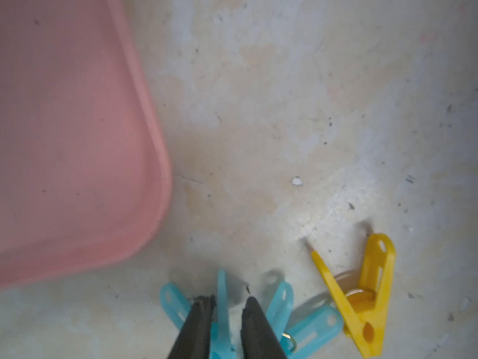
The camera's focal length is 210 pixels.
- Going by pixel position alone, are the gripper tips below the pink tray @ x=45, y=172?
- Yes.
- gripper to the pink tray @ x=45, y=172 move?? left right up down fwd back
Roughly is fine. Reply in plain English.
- I can touch the pink tray with my fingertips by moving 7 cm to the left, 5 cm up and 1 cm forward.
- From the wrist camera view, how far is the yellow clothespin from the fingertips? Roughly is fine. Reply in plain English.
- The yellow clothespin sits 6 cm from the gripper's fingertips.
